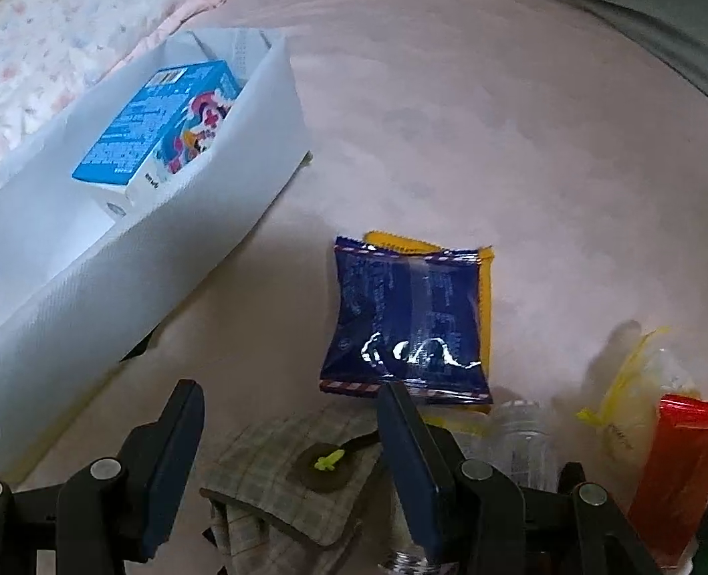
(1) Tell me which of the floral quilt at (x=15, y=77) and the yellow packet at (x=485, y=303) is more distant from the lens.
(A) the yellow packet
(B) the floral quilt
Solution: (B) the floral quilt
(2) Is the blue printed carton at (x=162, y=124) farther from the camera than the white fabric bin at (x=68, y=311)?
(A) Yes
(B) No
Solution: (A) Yes
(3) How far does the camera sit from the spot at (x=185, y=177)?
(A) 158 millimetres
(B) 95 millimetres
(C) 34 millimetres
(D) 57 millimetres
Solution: (A) 158 millimetres
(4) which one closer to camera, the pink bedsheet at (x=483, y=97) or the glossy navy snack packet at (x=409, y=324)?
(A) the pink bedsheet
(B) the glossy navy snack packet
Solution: (B) the glossy navy snack packet
